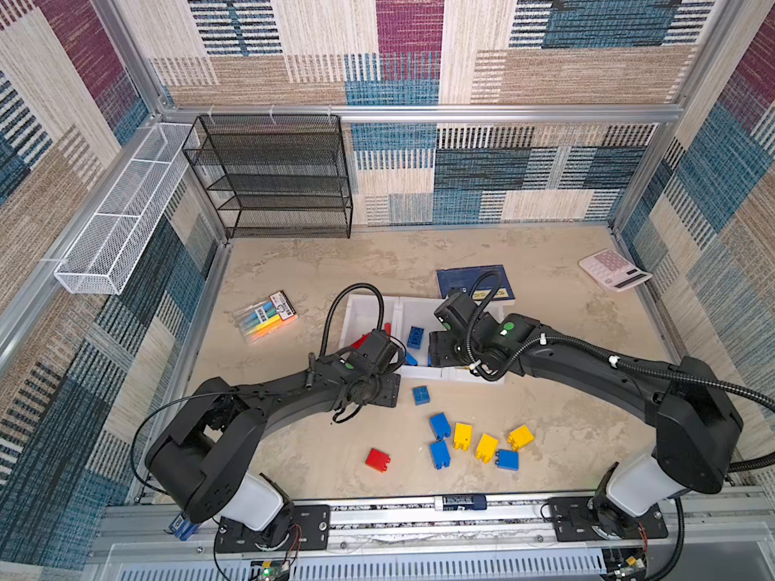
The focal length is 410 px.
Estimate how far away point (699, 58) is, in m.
0.874
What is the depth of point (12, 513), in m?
0.593
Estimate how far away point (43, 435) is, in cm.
65.0
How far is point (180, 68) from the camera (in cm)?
88.1
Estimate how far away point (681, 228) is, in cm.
98.4
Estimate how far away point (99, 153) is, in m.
0.775
